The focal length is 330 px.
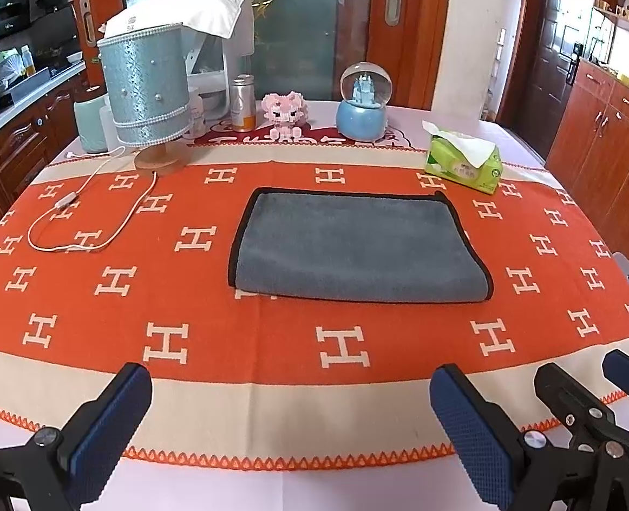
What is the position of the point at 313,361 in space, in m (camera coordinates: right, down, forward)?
(0.000, 0.099, 0.300)

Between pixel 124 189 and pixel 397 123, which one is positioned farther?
pixel 397 123

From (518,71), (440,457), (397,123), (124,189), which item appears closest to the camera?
(440,457)

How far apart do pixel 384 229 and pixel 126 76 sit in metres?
0.420

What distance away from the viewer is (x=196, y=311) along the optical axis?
32.8 centimetres

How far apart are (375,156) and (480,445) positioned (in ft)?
1.844

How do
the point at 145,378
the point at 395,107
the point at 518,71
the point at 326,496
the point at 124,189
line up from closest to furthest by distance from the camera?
the point at 145,378 < the point at 326,496 < the point at 124,189 < the point at 395,107 < the point at 518,71

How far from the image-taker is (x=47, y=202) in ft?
1.488

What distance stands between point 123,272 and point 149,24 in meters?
0.502

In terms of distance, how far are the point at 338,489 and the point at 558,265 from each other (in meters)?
0.447

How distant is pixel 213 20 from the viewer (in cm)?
49.2

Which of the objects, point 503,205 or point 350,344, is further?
point 503,205

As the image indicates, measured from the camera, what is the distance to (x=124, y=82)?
0.373 meters

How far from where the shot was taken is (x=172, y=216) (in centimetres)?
43.4

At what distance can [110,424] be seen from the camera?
72 mm

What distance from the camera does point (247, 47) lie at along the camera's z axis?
669mm

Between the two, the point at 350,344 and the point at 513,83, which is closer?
the point at 350,344

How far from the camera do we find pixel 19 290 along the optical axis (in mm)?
318

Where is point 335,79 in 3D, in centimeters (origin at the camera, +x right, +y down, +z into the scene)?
(6.5, -47.1, 80.4)

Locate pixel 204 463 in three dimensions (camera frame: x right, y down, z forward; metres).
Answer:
(-0.087, 0.169, 0.223)

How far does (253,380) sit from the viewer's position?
28.1cm

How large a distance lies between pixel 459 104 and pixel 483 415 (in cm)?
93.5

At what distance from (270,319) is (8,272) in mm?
410
